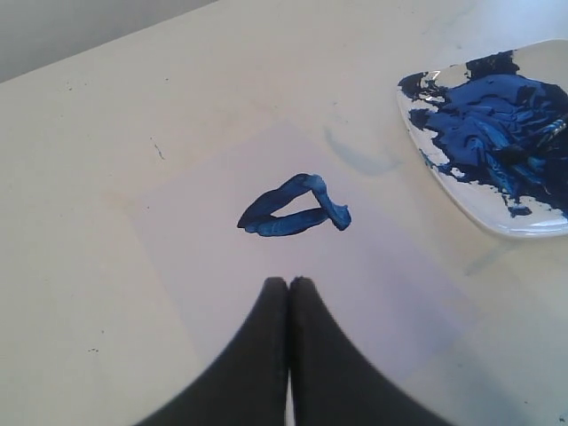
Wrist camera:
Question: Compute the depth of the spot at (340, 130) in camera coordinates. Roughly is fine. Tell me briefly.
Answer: Depth: 49 cm.

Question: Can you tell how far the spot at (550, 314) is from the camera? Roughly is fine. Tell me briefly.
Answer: I'd estimate 34 cm.

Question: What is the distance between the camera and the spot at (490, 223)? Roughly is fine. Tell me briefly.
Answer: I'd say 39 cm.

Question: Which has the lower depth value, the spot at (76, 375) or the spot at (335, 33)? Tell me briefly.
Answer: Looks like the spot at (76, 375).

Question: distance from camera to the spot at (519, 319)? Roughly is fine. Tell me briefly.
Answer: The depth is 34 cm.

